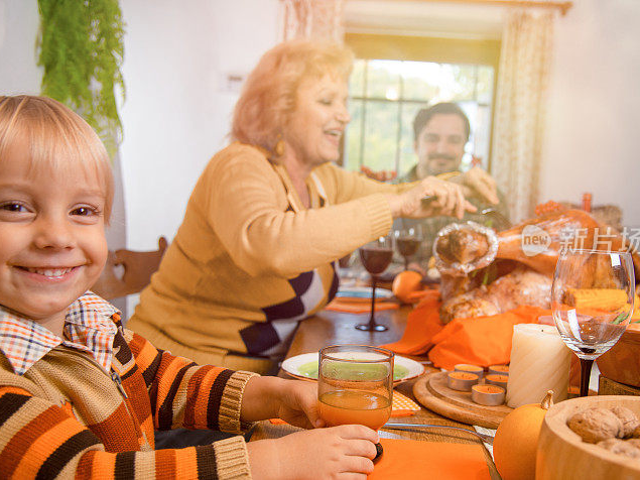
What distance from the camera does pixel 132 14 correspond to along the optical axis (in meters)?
2.04

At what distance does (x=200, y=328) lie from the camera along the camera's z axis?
1.36 metres

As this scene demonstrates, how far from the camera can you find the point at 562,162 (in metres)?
2.45

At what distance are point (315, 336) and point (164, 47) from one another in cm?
159

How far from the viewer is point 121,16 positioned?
1814 mm

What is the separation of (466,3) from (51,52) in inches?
73.8

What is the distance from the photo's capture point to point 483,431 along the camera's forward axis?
0.59 m

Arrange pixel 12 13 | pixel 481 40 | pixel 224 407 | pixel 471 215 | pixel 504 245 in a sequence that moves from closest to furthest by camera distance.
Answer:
1. pixel 224 407
2. pixel 504 245
3. pixel 12 13
4. pixel 471 215
5. pixel 481 40

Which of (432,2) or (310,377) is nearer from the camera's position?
(310,377)

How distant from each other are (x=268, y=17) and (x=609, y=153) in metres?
1.48

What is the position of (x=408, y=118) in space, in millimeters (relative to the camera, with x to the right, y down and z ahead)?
(526, -718, 3053)

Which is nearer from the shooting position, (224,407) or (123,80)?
(224,407)

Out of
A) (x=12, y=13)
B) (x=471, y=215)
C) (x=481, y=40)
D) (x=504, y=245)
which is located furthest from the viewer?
(x=481, y=40)

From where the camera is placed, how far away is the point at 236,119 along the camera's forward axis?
4.69 ft

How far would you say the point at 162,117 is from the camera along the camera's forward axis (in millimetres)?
2182

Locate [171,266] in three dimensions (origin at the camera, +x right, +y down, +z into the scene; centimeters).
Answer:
(-38, 7, 137)

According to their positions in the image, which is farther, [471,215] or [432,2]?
[432,2]

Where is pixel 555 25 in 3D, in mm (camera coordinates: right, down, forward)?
(1096, -995, 2368)

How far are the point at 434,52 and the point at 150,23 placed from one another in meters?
1.41

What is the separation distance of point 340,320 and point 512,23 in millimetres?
1854

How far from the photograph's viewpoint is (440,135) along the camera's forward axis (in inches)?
118

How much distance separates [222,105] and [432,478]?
6.05ft

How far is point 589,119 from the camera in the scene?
208 centimetres
